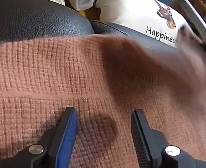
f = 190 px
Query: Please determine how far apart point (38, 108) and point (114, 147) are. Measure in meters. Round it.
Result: Approximately 0.05 m.
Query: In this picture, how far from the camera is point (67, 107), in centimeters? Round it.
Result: Around 12 cm.
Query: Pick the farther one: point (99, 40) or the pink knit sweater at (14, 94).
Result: Point (99, 40), by depth.
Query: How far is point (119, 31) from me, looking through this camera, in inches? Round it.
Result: The camera is 10 in from point (119, 31).
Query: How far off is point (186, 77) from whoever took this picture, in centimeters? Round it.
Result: I'd say 19 cm.
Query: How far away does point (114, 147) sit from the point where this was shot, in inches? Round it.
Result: 5 in or so.
